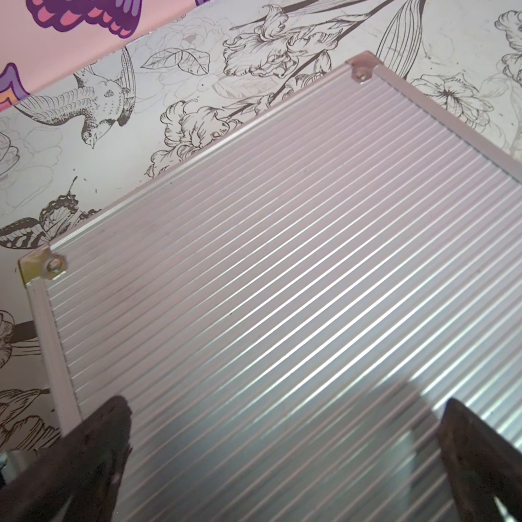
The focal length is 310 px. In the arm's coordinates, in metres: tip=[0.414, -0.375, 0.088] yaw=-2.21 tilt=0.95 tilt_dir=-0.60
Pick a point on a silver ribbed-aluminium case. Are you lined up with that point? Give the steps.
Silver ribbed-aluminium case: at (350, 271)
Spot straight below the gripper: (287, 415)
Gap right in the image ≈ 0.026 m
Gap up in the image ≈ 0.048 m
Image right, in the arm's axes = (cos(yaw), sin(yaw)) = (cos(-2.21), sin(-2.21)) = (-0.597, -0.803)
Image up, in the arm's axes = (-sin(yaw), cos(yaw)) = (0.803, -0.597)
Move = gap right · image right + gap up · image up = 0.026 · (-0.597, -0.803) + 0.048 · (0.803, -0.597) = (0.023, -0.050) m
Target = tip + move = (0.414, -0.375) + (0.023, -0.050) = (0.437, -0.425) m
Distance to move = √(0.023² + (-0.050)²) = 0.055 m
Lined up (within 0.02 m)? 0.055 ≥ 0.02, so no
